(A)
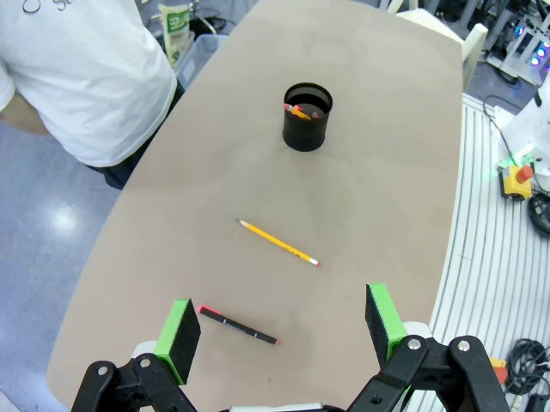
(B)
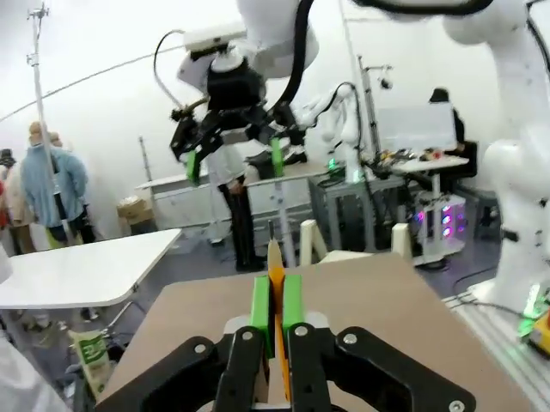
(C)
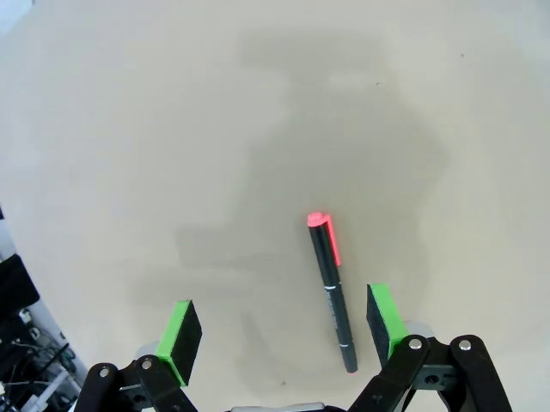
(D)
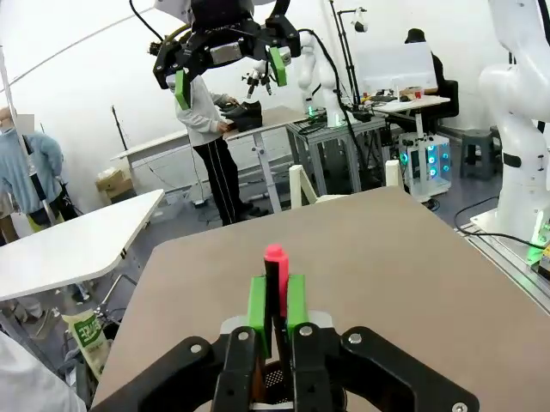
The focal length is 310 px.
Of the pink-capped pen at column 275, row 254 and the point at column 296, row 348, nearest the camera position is the point at column 296, row 348.
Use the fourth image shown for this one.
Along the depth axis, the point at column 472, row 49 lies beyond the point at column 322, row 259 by 2.010 metres.
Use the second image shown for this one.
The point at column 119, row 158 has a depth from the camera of 3.911 metres.
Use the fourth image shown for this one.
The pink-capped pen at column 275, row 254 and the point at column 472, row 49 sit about 3.612 metres from each other.
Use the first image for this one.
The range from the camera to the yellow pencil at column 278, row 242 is 0.508 metres.
